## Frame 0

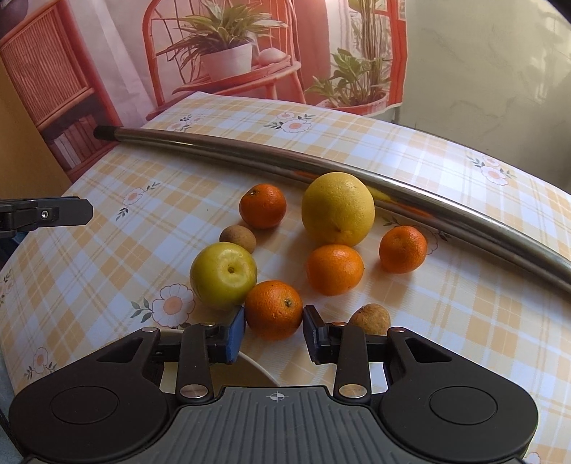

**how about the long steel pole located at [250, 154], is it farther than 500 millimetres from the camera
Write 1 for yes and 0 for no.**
0

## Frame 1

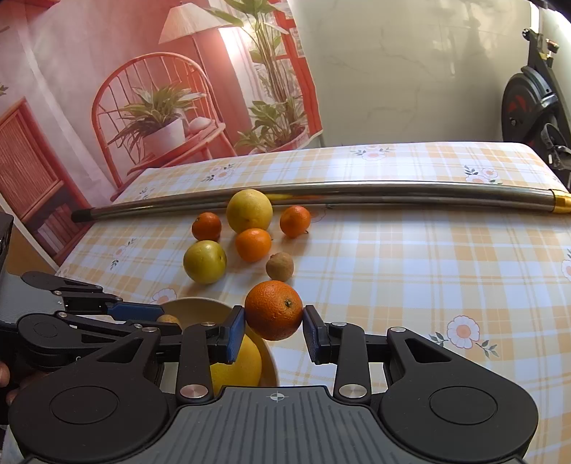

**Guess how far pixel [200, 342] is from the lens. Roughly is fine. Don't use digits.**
Seventy-nine millimetres.

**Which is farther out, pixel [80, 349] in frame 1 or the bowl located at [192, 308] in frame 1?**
The bowl located at [192, 308] in frame 1.

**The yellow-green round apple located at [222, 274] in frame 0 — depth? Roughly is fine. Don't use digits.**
One hundred sixty-four millimetres.

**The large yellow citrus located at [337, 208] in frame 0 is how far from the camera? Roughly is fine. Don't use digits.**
One hundred seventy-eight millimetres.

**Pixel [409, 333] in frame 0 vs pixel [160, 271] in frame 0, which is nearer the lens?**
Pixel [409, 333] in frame 0.

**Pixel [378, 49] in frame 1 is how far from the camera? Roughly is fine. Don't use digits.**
One thousand four millimetres.

